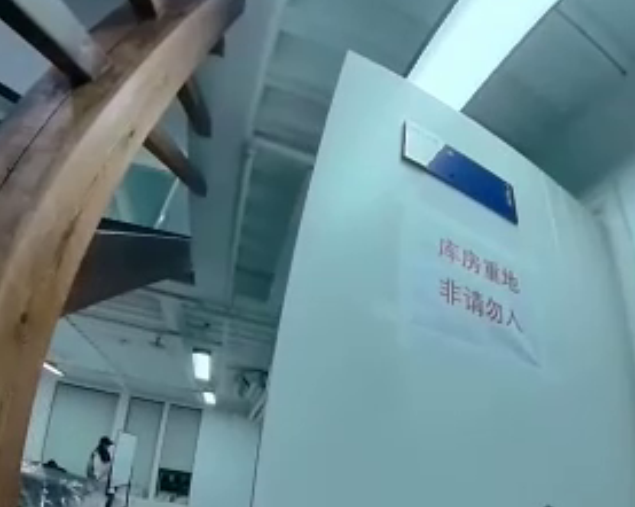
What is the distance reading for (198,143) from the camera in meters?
1.449

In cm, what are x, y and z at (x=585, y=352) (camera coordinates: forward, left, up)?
(57.3, -55.9, -17.2)

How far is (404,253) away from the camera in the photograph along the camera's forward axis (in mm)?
503

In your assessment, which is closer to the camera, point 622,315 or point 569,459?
point 569,459

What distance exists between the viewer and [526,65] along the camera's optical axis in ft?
3.764

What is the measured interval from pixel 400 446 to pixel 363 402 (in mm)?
71

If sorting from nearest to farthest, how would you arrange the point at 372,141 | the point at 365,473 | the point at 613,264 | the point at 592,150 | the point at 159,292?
the point at 365,473 → the point at 372,141 → the point at 613,264 → the point at 592,150 → the point at 159,292

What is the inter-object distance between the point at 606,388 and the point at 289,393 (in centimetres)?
69.7

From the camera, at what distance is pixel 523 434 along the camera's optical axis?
416 millimetres

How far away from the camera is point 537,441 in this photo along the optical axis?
41.9cm

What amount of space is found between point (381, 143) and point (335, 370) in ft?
1.342

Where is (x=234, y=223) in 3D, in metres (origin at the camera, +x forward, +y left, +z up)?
(1.845, 0.417, 0.158)

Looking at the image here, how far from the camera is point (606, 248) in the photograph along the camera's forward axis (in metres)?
0.842

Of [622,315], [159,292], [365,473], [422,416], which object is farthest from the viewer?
[159,292]

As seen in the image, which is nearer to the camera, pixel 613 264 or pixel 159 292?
pixel 613 264

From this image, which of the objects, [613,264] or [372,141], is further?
[613,264]

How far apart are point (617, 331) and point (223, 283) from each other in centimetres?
218.7

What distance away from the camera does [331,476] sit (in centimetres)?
30.9

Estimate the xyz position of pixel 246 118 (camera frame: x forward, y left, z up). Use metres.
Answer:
(1.339, 0.263, 0.502)

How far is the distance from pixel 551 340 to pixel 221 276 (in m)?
2.048

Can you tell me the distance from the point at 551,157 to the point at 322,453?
4.740ft

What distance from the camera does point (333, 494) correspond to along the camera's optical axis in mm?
299

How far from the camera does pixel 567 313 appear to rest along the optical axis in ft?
1.980
